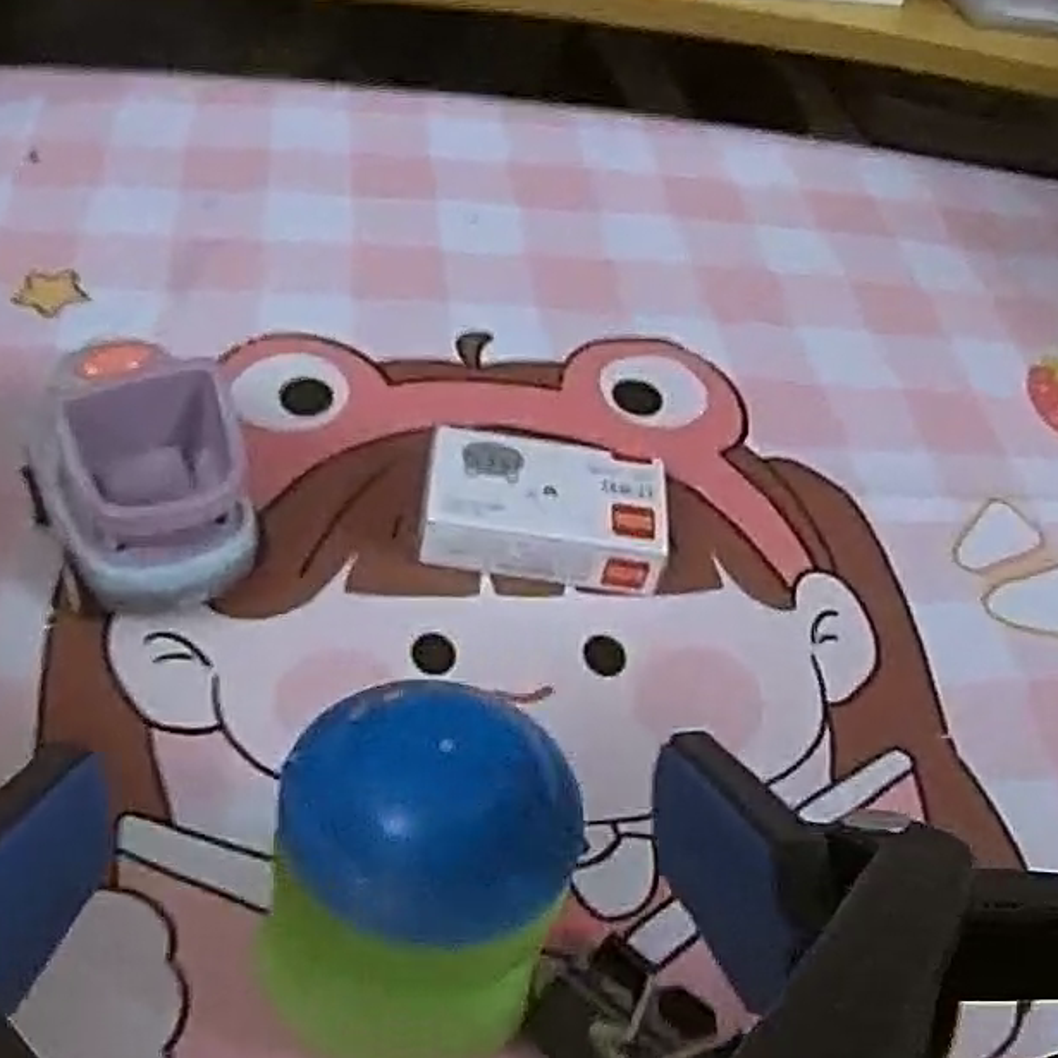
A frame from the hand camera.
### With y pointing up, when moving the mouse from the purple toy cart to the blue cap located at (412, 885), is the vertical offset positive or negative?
negative

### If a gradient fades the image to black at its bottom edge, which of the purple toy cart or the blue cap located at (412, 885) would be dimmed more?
the blue cap

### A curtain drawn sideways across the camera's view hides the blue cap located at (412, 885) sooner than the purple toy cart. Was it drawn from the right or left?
right

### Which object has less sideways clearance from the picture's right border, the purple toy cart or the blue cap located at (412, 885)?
the blue cap

